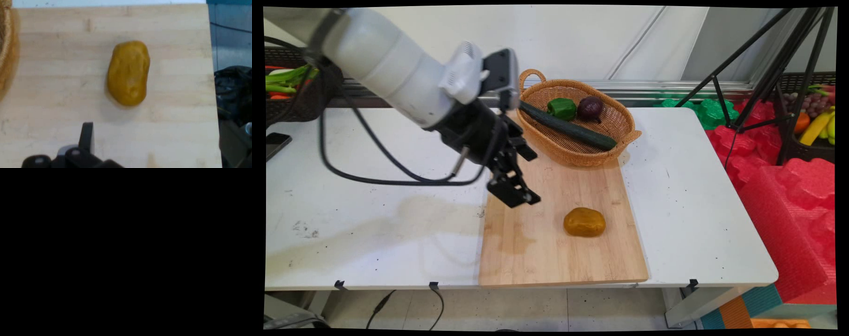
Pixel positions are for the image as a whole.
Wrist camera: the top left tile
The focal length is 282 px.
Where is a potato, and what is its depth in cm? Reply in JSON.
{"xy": [129, 73], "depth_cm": 38.0}
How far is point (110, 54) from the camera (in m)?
0.447
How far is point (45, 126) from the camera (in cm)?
42.2
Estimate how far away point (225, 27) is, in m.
1.395
